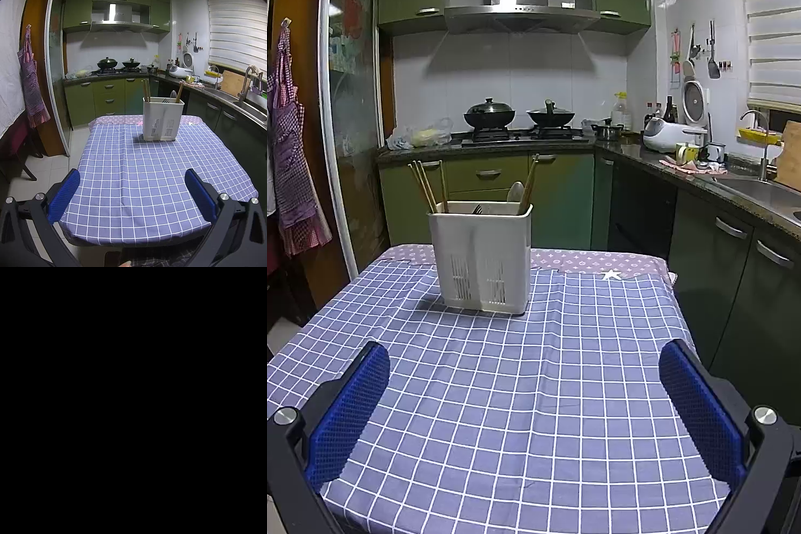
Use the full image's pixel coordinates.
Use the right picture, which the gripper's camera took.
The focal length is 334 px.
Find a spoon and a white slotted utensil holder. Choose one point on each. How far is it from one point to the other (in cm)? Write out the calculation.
Spoon: at (516, 193), depth ≈ 48.0 cm
White slotted utensil holder: at (482, 257), depth ≈ 46.3 cm
Difference in the image plane ≈ 10.5 cm
Depth difference = 48.0 − 46.3 = 1.7 cm
Straight-line distance = √(difference in the image plane² + depth difference²) = √(10.5² + 1.7²) = 10.6 cm
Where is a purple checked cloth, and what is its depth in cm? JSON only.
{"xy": [524, 384], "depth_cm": 36.9}
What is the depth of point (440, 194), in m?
1.87
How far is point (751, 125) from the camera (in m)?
1.27
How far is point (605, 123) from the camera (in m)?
2.01
